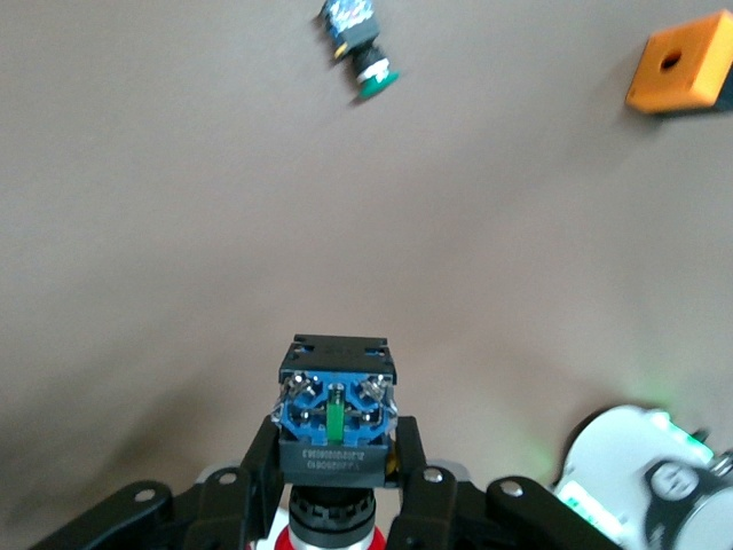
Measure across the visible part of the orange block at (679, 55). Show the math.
Physical size ~ 8.1 cm
Edge pixels: (679, 26), (679, 110)
Size in the image = 110 - 26 = 84 px
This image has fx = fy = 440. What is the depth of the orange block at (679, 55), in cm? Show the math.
Distance from the camera = focal length * physical size / size in the image = 440 * 8.1 / 84 = 42.4 cm
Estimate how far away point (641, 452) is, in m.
0.534
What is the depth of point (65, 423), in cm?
38.4
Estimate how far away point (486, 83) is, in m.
0.427
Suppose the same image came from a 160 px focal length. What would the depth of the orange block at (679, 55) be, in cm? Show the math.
Distance from the camera = focal length * physical size / size in the image = 160 * 8.1 / 84 = 15.4 cm
